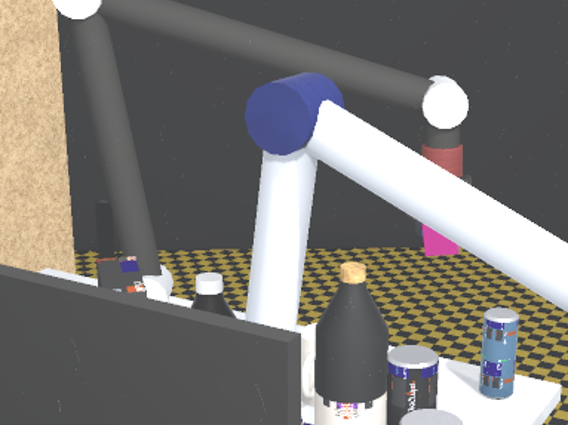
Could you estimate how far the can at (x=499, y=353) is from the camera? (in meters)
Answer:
1.49 m
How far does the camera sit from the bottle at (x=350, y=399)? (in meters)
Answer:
1.18 m
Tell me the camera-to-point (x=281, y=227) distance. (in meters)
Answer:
1.00 m
